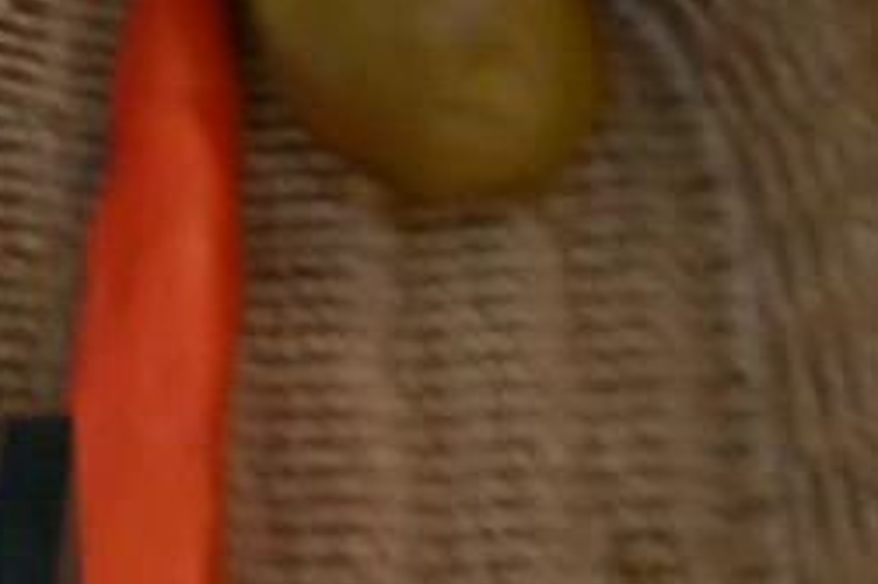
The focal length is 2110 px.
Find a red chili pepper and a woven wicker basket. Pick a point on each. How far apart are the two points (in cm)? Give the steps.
Red chili pepper: at (162, 309), depth ≈ 36.1 cm
Woven wicker basket: at (627, 473), depth ≈ 36.2 cm
Offset in the image plane ≈ 8.4 cm
Depth offset = 36.2 − 36.1 = 0.1 cm
Total distance = √(offset in the image plane² + depth offset²) = √(8.4² + 0.1²) = 8.4 cm
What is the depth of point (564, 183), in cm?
37.8
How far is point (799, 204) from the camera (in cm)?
35.7
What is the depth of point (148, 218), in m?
0.369
